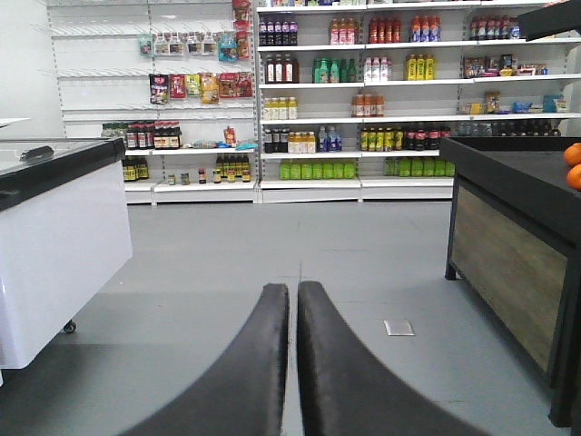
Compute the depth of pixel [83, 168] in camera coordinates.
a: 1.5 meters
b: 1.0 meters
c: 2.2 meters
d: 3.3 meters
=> a: 1.5 meters
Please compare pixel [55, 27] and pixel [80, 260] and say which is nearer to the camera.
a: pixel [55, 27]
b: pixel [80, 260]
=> b: pixel [80, 260]
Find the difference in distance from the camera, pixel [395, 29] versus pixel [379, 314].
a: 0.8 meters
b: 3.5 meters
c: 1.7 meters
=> c: 1.7 meters
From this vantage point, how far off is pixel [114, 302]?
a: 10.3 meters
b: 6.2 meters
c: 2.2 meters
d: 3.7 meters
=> c: 2.2 meters
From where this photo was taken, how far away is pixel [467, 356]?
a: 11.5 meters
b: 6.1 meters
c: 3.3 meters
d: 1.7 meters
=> d: 1.7 meters
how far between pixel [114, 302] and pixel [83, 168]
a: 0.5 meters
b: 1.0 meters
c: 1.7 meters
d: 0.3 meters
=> b: 1.0 meters
